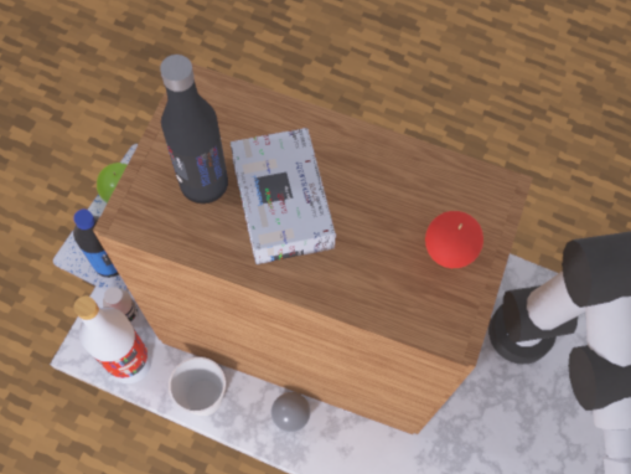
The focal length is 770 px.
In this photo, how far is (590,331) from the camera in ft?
3.309

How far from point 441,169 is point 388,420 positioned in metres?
0.483

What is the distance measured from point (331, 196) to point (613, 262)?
0.359m

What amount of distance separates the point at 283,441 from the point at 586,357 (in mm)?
539

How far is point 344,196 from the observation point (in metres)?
0.963

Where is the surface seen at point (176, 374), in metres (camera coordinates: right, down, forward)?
(-0.226, 0.223, 1.254)

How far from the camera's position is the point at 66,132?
243.0 cm

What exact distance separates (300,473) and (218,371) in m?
0.221

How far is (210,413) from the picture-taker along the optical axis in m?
1.299

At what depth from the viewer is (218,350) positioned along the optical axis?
4.112ft

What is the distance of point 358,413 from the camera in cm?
130.4

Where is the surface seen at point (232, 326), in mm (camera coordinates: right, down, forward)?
(-117, 127, 1092)

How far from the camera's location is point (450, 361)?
883 millimetres

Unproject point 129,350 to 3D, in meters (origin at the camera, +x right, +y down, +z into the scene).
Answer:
(-0.289, 0.177, 1.202)

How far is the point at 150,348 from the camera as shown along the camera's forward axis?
1358 millimetres

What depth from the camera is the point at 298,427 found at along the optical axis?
1260 millimetres
